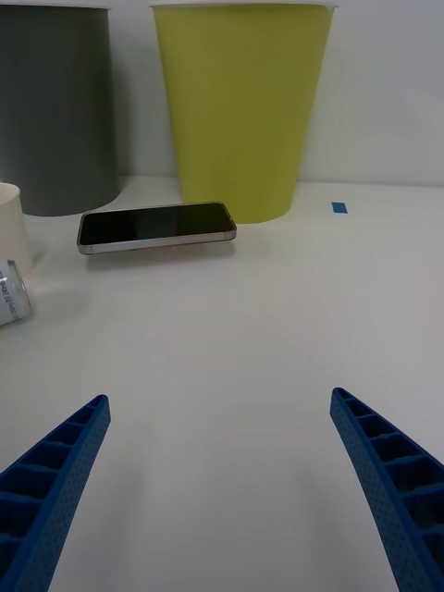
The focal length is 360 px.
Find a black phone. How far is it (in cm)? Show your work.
Location: (155, 225)
Edge pixels: (78, 235), (231, 218)
Span in pixels = √((231 − 78)² + (235 − 218)²) = 154 px
Real span ≈ 16.1 cm
Distance from the camera = focal length × real span ÷ span in pixels = 360 × 16.1 ÷ 154 = 37.6 cm
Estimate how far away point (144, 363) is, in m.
0.280
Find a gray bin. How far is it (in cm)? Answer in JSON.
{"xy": [55, 105], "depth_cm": 41.6}
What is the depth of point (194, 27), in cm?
34.2
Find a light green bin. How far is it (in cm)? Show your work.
Location: (243, 105)
Edge pixels: (243, 5), (247, 223)
Span in pixels = √((247 − 243)² + (223 − 5)²) = 218 px
Real span ≈ 22.5 cm
Distance from the camera = focal length × real span ÷ span in pixels = 360 × 22.5 ÷ 218 = 37.2 cm
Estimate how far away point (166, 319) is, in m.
0.321
